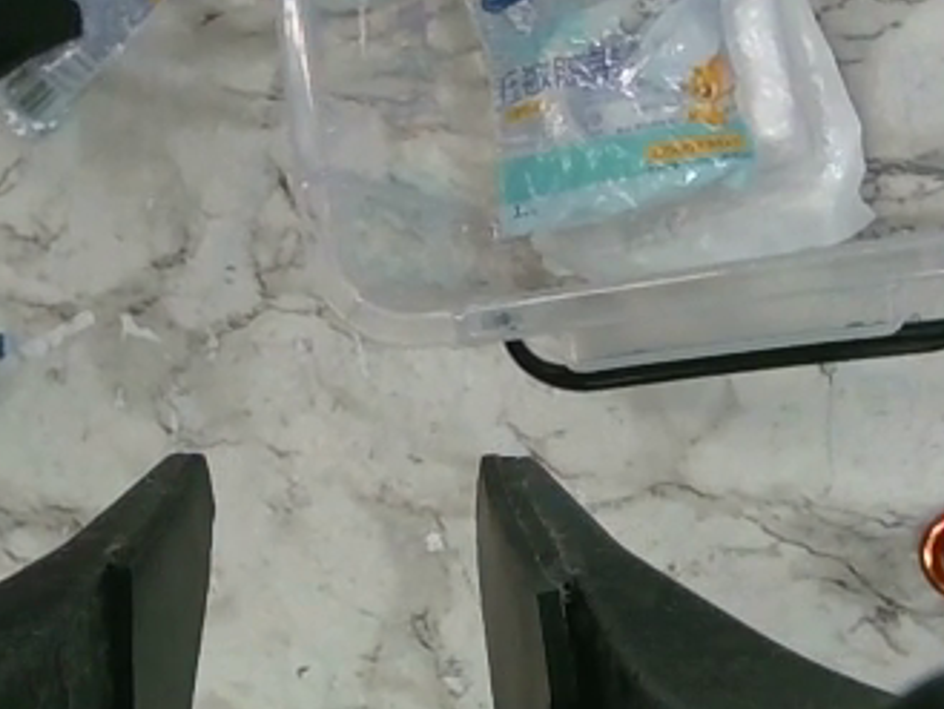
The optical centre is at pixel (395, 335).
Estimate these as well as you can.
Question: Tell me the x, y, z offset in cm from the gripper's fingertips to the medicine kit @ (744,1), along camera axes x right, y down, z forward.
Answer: (10.0, -10.8, 15.2)

